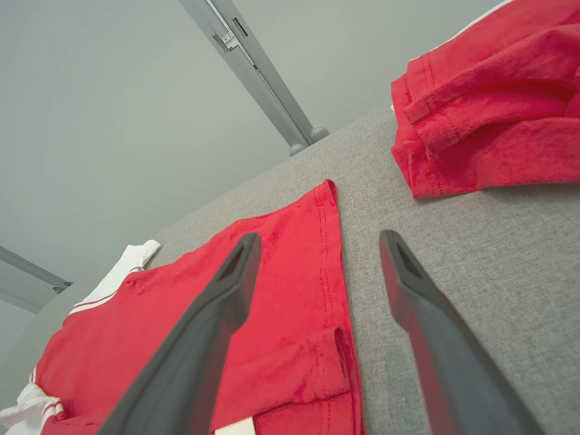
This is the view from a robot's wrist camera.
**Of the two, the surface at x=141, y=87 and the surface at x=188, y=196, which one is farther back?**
surface at x=188, y=196

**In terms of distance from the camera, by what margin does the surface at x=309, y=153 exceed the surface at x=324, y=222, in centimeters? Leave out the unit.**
12.2

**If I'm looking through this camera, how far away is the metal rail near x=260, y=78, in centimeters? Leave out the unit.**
58.9

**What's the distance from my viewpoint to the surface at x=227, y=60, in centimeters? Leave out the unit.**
56.8

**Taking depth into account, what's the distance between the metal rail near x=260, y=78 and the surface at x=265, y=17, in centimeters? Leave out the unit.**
10.4

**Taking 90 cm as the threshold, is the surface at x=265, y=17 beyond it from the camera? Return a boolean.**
False

